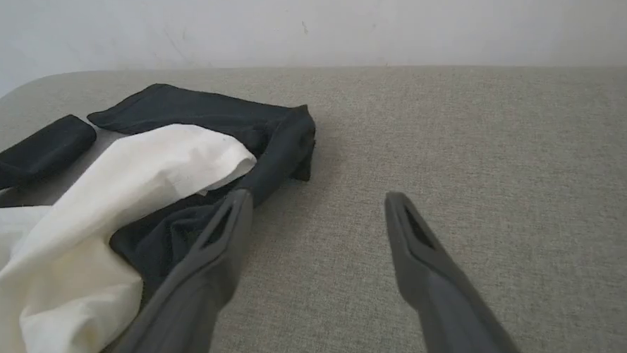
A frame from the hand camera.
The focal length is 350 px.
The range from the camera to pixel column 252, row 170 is 23.2 centimeters.
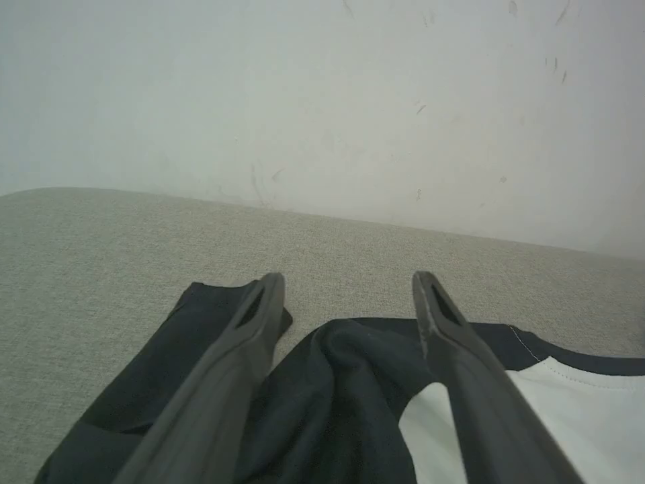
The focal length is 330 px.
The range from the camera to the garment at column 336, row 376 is 19.6 centimeters.
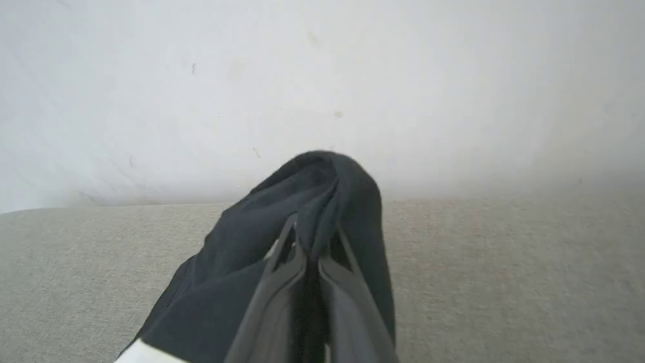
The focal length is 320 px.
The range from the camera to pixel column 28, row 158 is 54.2 centimeters.
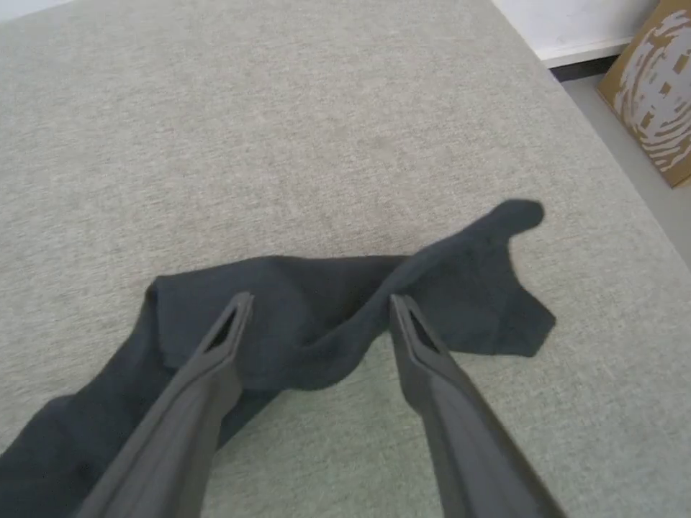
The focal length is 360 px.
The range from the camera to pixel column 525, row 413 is 14.7 centimeters.
